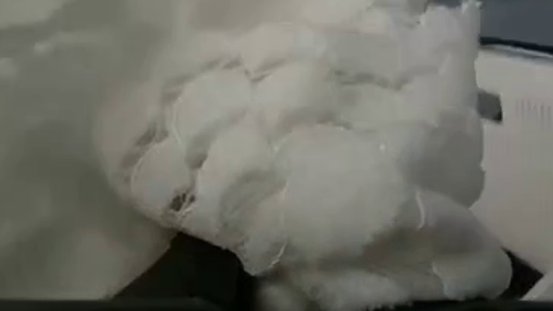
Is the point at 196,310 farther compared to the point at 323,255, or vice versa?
the point at 323,255

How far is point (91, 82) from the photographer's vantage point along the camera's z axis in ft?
0.285

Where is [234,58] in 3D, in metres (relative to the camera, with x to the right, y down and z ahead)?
(-0.007, -0.017, 0.082)

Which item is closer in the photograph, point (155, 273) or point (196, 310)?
point (196, 310)

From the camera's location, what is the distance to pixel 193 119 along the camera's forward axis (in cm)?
7.7

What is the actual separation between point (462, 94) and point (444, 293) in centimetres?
3.0

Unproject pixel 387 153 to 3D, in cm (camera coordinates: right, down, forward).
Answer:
(1.5, 0.0, 6.9)

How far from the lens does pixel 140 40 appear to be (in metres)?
0.090

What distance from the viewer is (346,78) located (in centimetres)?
7.6

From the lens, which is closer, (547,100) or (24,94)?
(24,94)

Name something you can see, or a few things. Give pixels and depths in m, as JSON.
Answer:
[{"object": "white garment", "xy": [308, 138], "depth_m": 0.071}]

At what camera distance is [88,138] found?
0.087m

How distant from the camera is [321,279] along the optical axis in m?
0.068

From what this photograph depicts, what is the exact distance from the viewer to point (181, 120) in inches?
3.07

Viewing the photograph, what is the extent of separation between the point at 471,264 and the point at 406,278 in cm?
1.2

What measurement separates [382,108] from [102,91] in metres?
0.050

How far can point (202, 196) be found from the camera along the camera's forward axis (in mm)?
72

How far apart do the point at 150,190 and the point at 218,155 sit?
0.044ft
